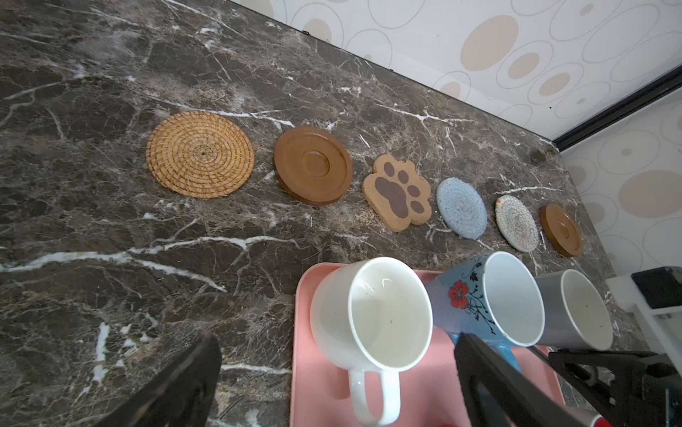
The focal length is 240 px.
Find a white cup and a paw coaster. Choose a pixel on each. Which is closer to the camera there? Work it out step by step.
White cup: at (370, 307), depth ≈ 27.9 cm
Paw coaster: at (396, 191), depth ≈ 36.0 cm
Compare the depths: 27.9 < 36.0
Closer to the camera: white cup
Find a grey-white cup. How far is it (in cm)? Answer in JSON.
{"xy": [579, 328], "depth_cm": 26.4}
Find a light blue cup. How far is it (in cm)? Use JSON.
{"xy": [488, 307], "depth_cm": 21.1}
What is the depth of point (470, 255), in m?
0.382
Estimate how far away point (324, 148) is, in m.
0.334
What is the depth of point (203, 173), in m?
0.261
